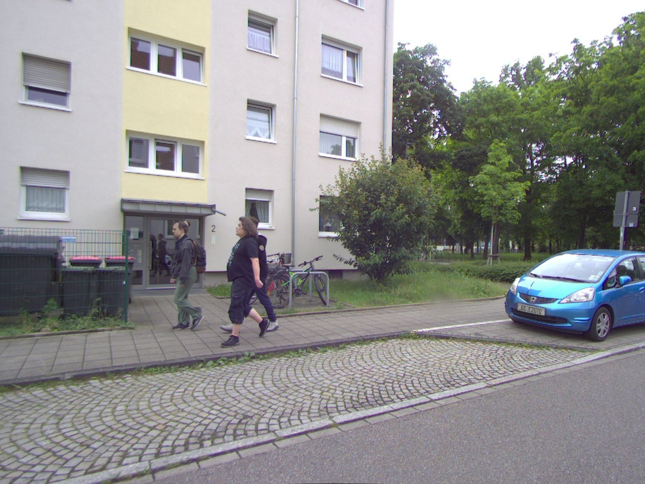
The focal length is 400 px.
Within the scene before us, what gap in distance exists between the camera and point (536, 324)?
7402mm

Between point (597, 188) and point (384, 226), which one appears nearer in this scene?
point (384, 226)

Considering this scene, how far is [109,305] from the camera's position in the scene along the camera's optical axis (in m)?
6.85

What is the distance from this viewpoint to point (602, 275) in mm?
6788

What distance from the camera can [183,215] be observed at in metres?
12.6

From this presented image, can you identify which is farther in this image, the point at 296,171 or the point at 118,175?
the point at 296,171

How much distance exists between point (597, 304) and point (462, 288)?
4.25 m

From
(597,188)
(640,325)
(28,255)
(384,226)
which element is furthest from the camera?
(597,188)

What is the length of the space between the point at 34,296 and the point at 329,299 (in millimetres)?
5751

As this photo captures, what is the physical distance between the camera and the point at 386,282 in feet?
36.9

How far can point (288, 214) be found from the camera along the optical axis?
1354 centimetres

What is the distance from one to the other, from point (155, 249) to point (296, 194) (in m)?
4.87

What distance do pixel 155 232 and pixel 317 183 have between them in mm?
5496

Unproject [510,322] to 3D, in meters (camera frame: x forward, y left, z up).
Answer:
(7.57, -3.66, -1.51)

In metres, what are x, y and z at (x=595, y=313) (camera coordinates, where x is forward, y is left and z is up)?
(6.60, -4.68, -1.18)

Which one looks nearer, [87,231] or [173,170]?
[87,231]

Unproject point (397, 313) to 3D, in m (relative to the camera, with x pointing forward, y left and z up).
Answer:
(8.25, -1.58, -1.43)

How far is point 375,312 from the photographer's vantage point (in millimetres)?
8349

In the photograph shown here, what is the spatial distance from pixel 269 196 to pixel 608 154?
65.8 feet

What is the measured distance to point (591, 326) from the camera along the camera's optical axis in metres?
6.52

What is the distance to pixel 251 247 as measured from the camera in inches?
228

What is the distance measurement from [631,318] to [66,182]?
13187mm

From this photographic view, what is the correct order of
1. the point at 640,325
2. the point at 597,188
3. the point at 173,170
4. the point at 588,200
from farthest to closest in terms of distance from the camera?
the point at 588,200 > the point at 597,188 > the point at 173,170 > the point at 640,325
